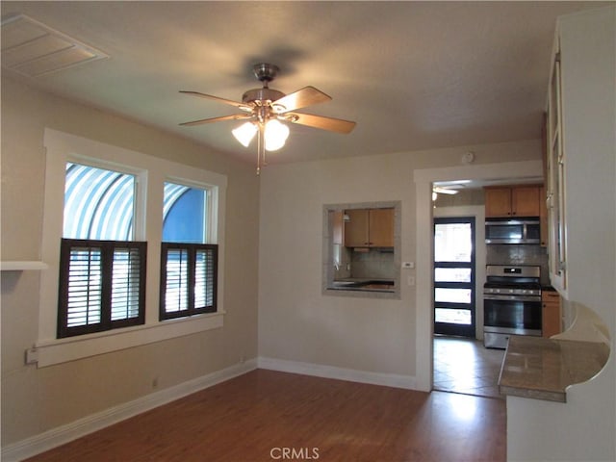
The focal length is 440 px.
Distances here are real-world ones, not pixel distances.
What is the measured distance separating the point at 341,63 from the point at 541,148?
2417 millimetres

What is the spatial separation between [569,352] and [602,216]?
96 centimetres

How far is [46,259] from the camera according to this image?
120 inches

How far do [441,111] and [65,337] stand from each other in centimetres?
322

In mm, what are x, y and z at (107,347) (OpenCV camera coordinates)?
(-1578, 919, 3449)

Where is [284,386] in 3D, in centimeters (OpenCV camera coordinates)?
(-24, 161, 455)

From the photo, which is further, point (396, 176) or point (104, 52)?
point (396, 176)

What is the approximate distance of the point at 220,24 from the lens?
2.12 metres

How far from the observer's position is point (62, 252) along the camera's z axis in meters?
3.14

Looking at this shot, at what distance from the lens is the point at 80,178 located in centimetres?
339

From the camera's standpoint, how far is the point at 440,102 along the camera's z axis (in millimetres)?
3145

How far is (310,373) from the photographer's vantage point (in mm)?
4984

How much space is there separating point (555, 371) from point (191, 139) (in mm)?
3510

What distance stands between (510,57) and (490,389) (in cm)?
348

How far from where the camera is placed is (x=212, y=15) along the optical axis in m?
2.05

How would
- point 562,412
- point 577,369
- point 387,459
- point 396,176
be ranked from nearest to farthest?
point 562,412, point 577,369, point 387,459, point 396,176

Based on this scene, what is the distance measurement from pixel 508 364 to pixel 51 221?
119 inches

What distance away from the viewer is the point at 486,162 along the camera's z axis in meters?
4.28

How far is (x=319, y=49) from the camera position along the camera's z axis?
236cm

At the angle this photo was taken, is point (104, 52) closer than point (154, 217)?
Yes

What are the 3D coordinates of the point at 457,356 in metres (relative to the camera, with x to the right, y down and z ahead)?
(2.07, 1.74, 6.07)

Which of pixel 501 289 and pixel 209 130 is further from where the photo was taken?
pixel 501 289

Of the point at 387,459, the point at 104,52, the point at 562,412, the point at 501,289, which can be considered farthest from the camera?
the point at 501,289
